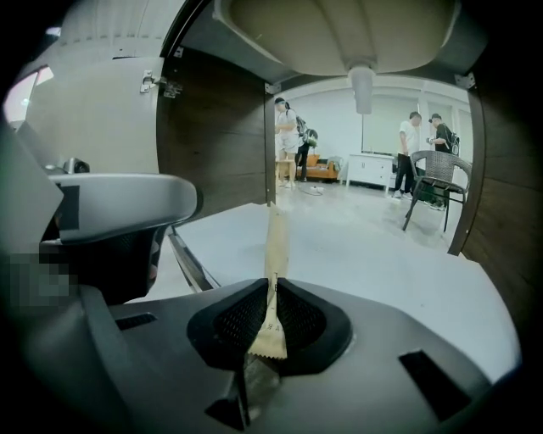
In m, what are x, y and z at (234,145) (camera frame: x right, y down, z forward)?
(-0.125, -0.239, 0.383)

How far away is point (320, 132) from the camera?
3155mm

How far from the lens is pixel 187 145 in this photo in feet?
0.89

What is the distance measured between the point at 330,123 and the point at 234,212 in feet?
13.10

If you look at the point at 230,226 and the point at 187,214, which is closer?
the point at 187,214

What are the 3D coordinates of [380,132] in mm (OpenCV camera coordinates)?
(2680, -2101, 2250)

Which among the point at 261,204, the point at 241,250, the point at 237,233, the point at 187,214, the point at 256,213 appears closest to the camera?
the point at 187,214

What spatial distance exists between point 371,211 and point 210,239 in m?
1.38

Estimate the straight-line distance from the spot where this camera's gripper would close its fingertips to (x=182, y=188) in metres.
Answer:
0.09

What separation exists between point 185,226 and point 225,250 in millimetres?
176

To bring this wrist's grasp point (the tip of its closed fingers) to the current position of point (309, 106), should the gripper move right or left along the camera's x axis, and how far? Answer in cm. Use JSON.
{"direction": "right", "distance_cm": 110.8}

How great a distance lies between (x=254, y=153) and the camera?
0.46m

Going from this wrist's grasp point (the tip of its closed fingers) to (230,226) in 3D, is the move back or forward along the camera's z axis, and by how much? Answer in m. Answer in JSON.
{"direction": "forward", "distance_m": 0.208}

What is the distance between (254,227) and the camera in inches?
12.17

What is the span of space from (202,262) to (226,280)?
64 mm

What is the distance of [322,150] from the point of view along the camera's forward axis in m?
3.29

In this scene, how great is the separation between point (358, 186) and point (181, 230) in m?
3.40

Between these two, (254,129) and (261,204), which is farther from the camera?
(261,204)

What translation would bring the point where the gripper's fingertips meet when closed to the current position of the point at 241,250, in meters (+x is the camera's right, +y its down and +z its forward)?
(-0.050, 0.009, 0.122)

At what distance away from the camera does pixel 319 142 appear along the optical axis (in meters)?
3.28

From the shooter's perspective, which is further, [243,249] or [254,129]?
[254,129]

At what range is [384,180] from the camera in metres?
2.23

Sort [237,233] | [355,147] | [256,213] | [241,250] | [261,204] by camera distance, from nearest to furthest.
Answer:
[241,250], [237,233], [256,213], [261,204], [355,147]

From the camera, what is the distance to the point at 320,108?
9.448 feet

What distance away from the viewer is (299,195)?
1722mm

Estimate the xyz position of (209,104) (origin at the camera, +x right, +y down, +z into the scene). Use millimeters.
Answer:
(-182, -325, 275)

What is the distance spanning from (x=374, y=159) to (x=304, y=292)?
335.8 centimetres
